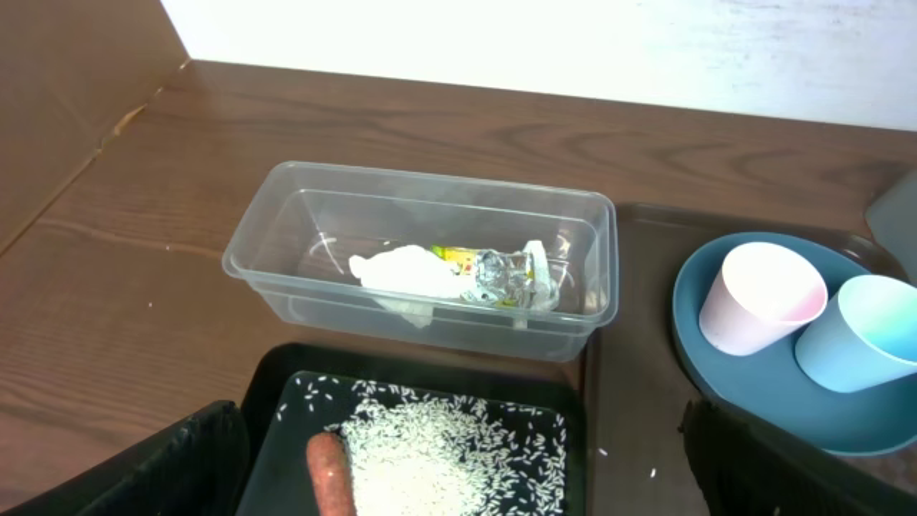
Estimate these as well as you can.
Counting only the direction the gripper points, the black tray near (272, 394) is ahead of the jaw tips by 23 centimeters.
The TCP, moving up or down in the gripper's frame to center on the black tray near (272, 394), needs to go 21 centimeters down.
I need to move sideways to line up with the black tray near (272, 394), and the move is 16 centimeters left.
